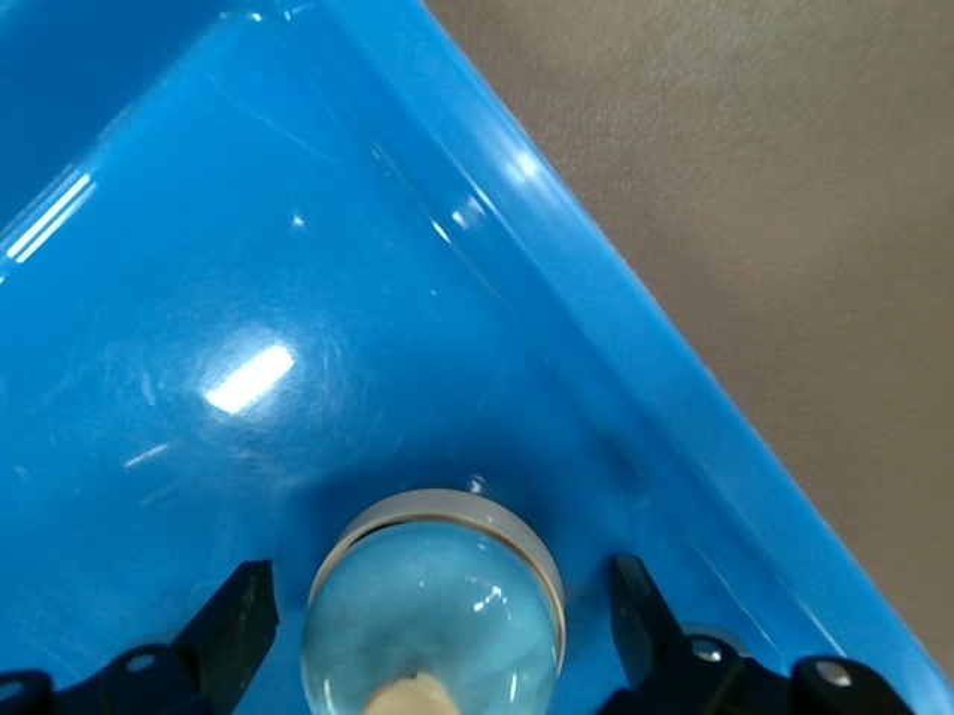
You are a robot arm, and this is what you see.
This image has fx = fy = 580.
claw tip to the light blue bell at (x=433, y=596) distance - 4.5 centimetres.
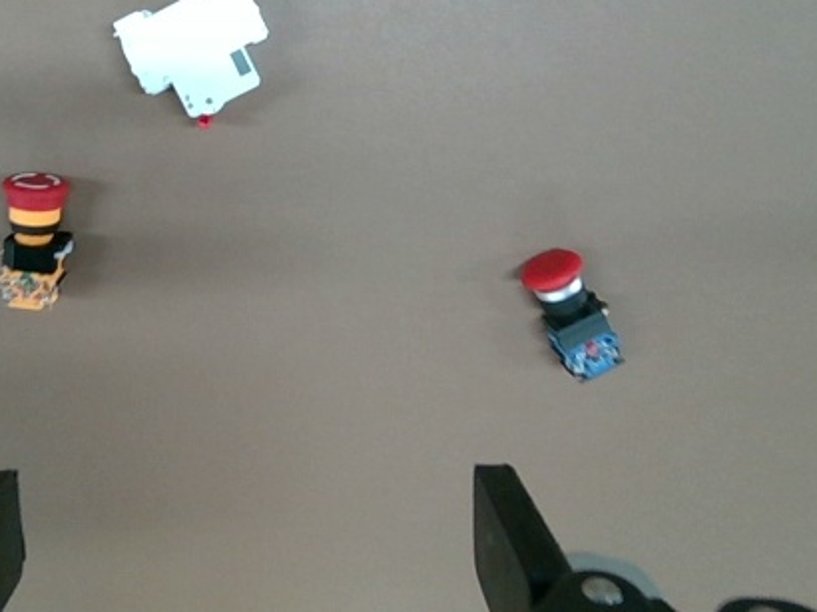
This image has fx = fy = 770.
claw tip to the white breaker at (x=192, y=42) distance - 30.2 centimetres.
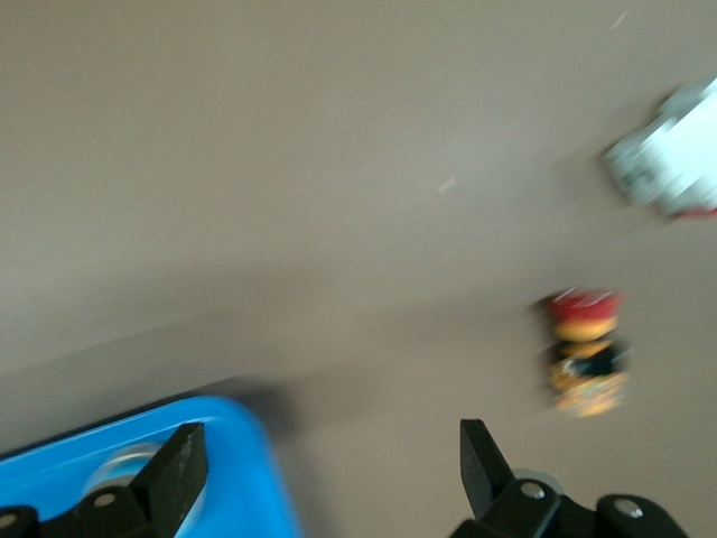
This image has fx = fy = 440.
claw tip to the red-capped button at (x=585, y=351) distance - 19.8 centimetres.
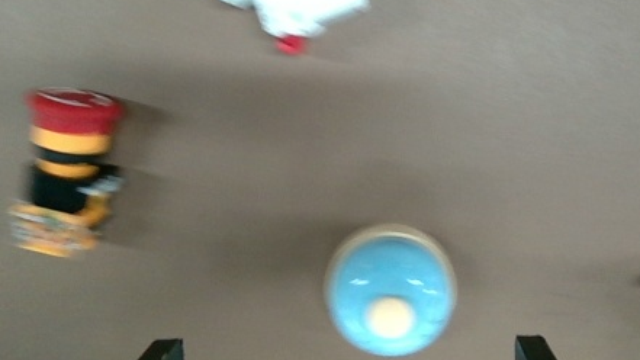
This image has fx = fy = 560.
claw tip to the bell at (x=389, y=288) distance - 10.5 centimetres.
